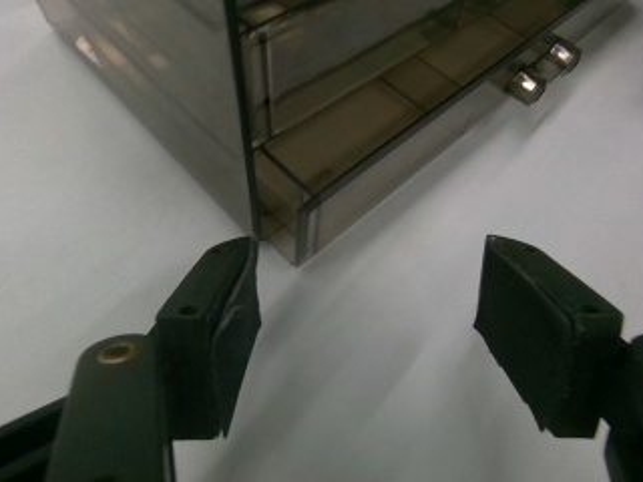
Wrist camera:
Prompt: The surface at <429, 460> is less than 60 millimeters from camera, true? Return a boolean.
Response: False

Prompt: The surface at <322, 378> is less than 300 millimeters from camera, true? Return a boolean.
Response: True

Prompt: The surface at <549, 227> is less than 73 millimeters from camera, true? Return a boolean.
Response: False

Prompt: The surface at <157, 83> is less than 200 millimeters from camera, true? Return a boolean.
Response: True

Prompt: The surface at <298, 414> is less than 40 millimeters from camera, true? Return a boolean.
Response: False

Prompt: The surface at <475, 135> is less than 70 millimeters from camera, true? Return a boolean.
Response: False

